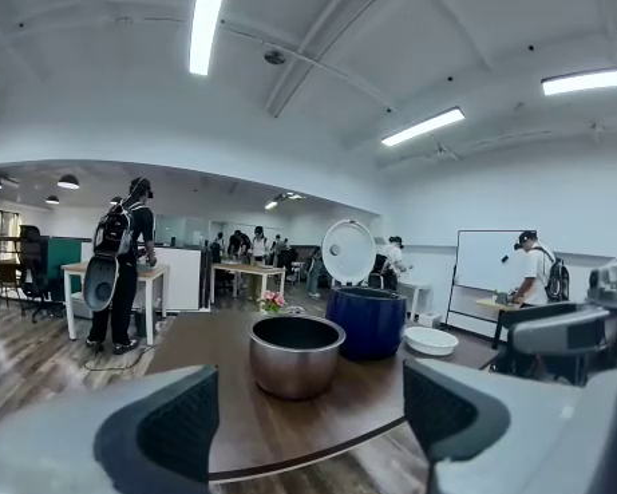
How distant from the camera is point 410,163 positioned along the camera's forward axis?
370.7 cm

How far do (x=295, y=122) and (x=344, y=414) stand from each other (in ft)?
13.019

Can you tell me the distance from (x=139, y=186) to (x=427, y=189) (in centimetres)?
425.0

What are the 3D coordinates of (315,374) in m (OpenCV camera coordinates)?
(0.012, 0.249, 0.352)

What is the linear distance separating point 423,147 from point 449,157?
0.497 m

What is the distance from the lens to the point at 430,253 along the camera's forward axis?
3.380m

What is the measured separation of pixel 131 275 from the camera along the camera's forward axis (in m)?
1.356

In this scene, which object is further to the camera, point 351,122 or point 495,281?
point 351,122

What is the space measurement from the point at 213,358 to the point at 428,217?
395.9 cm

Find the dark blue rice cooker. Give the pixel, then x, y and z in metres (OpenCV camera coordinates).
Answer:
[370,323], at (0.182, 0.225, 0.556)

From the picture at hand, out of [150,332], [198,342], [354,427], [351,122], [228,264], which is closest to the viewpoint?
[354,427]

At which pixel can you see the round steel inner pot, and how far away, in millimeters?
[296,355], 336 millimeters

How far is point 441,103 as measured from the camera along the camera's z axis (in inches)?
85.07

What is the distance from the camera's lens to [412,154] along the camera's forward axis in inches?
133.69

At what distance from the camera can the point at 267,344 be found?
34.9 cm

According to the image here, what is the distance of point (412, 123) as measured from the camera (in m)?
2.195

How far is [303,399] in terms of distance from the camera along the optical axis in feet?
1.187

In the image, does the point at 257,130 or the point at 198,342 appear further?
the point at 257,130

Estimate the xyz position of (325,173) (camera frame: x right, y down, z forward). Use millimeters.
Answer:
(318, -1368, 3646)
